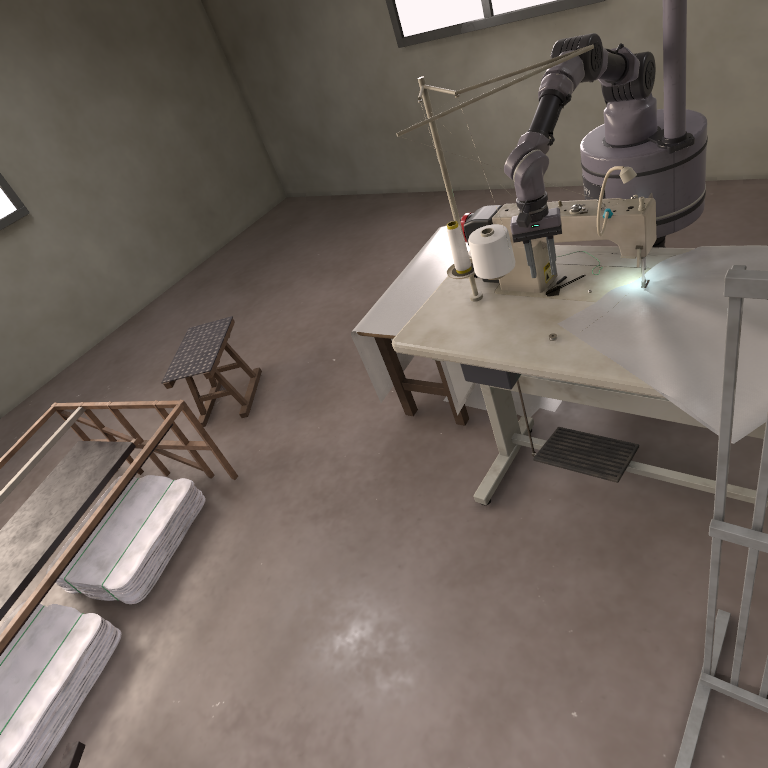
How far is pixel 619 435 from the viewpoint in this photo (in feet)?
7.094

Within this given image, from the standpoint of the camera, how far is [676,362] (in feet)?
4.261

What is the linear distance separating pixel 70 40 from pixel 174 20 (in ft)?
2.812

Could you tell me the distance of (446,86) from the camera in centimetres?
382.3

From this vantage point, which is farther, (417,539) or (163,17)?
(163,17)

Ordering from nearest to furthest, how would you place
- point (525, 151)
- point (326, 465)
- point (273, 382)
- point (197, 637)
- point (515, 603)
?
point (525, 151) → point (515, 603) → point (197, 637) → point (326, 465) → point (273, 382)

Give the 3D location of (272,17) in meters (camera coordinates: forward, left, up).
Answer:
(4.213, 0.816, 2.684)

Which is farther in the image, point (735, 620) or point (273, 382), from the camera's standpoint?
point (273, 382)

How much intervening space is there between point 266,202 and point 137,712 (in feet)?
14.302

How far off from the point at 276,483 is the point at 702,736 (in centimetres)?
175.0

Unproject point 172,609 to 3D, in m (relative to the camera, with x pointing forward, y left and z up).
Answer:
(2.206, 0.811, -0.865)

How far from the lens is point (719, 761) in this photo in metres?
1.360

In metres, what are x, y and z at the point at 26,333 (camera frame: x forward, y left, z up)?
(3.903, 2.425, 0.343)

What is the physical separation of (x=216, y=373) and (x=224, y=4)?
321.6 cm

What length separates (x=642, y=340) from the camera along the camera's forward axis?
1.395m

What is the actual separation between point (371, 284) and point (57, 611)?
239.3 centimetres

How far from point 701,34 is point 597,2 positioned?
54.6 centimetres

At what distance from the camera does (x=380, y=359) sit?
246.5 cm

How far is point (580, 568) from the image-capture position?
1.821m

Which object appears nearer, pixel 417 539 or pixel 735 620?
pixel 735 620

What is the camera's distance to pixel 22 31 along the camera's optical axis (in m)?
3.597

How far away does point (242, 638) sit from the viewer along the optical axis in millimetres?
2014

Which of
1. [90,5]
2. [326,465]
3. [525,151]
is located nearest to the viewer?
[525,151]
